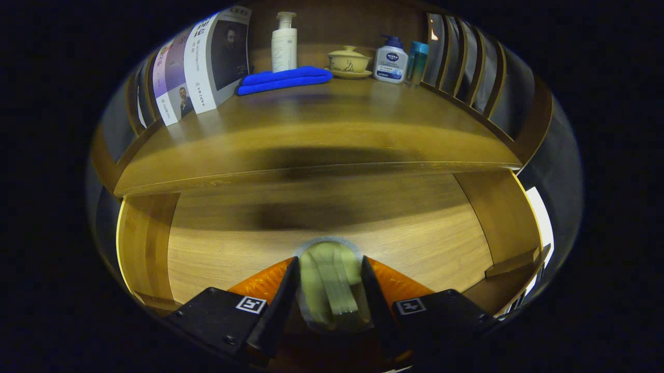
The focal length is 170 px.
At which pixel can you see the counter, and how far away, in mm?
[312,140], 106 mm

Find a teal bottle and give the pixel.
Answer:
[417, 62]

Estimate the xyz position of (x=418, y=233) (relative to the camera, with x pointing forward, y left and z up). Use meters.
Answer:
(0.177, -0.095, -0.053)

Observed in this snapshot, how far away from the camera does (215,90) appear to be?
0.419 ft

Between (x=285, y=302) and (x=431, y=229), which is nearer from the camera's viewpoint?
(x=285, y=302)

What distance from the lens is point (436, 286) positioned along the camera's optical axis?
0.451 feet

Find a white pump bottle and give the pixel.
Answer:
(284, 44)

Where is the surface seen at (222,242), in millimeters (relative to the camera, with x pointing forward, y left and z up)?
(158, 132, -65)

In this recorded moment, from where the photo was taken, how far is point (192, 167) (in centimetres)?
8.8

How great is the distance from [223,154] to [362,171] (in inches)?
3.70

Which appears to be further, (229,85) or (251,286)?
(229,85)

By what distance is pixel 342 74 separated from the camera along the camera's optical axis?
21.7 centimetres

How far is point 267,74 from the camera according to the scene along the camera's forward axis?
170mm

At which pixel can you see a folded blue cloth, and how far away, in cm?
[284, 79], 17.6 cm

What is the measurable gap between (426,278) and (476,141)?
18.4 centimetres

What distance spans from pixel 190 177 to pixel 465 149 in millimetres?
221

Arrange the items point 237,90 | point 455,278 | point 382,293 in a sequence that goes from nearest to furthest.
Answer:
1. point 382,293
2. point 455,278
3. point 237,90

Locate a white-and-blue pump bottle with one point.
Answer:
(390, 61)

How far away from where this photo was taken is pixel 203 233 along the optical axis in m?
0.160

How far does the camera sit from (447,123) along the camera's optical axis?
15.0 centimetres

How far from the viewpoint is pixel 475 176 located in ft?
0.652

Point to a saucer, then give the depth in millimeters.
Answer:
(350,74), 216 millimeters

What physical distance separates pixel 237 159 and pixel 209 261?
5.95 inches
